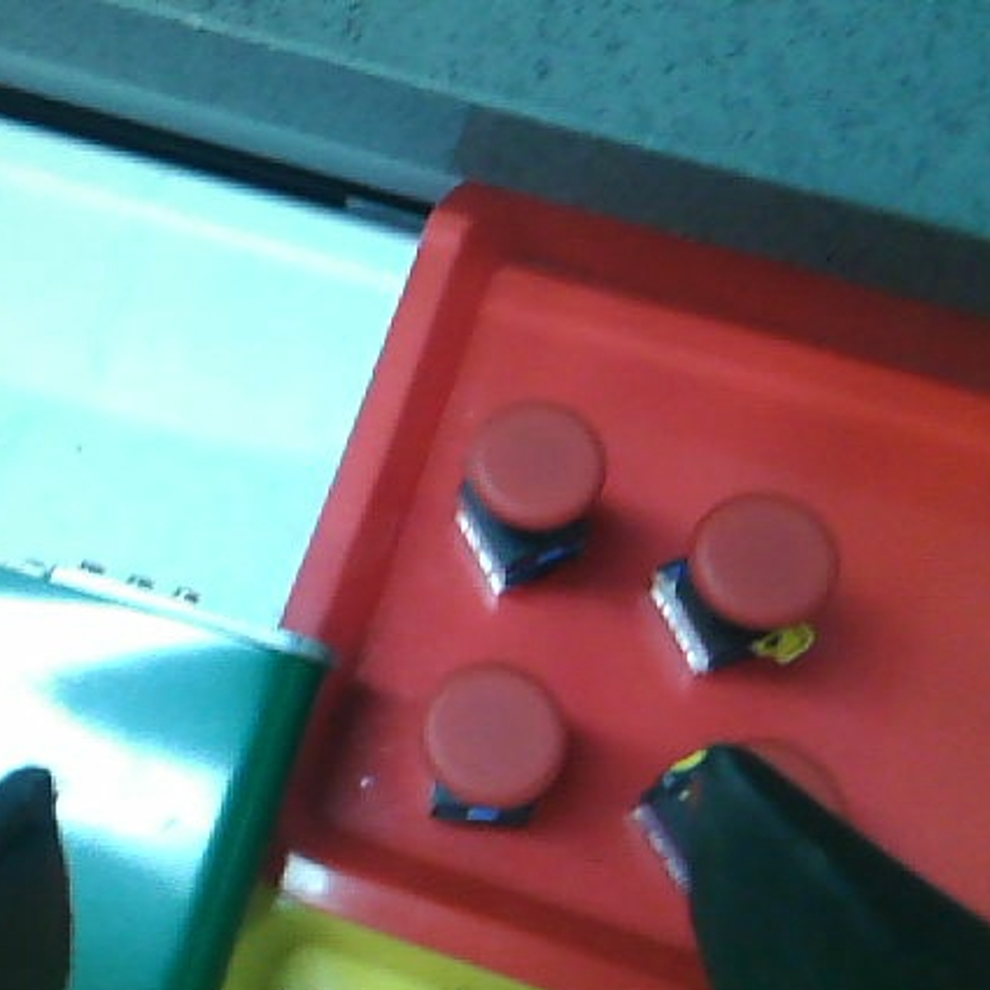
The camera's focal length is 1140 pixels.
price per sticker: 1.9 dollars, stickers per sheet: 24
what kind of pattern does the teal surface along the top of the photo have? small dark speckles
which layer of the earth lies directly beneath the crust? the mantle
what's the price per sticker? each sticker costs 1.9 dollars.
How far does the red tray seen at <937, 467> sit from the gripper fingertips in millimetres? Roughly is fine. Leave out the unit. 332
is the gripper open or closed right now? it's open, with its two dark fingers spread well apart.
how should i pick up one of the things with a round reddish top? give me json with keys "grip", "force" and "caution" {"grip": "pinch opposite sides of the round top", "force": "gentle", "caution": "lift straight up so you don't knock the ones next to it"}
